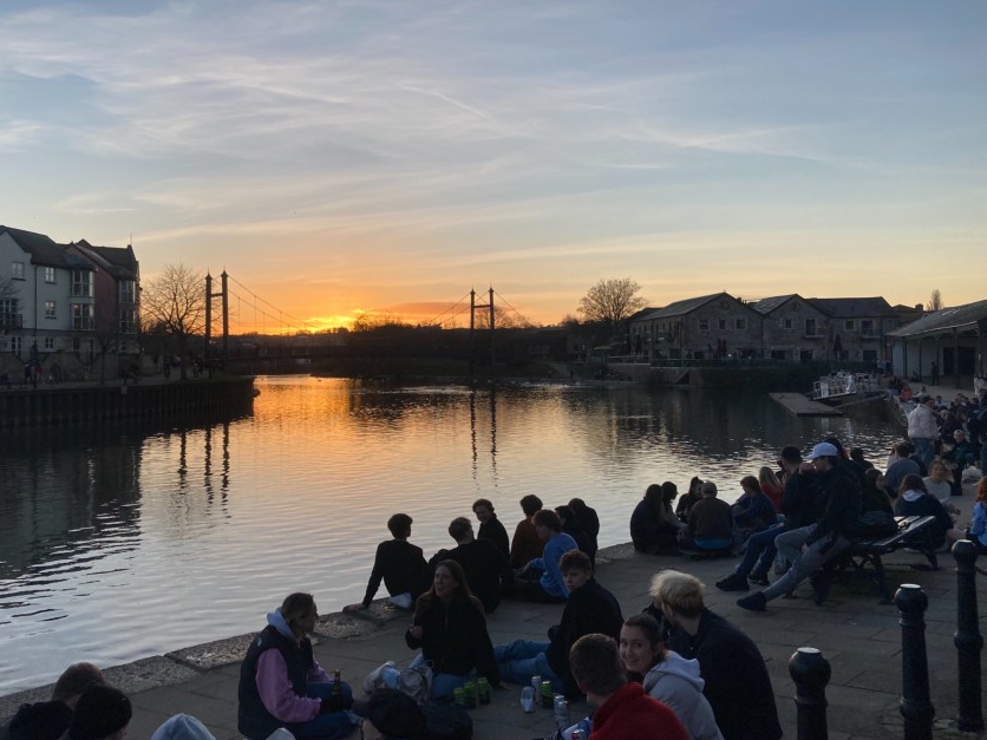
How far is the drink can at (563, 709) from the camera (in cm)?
617.2
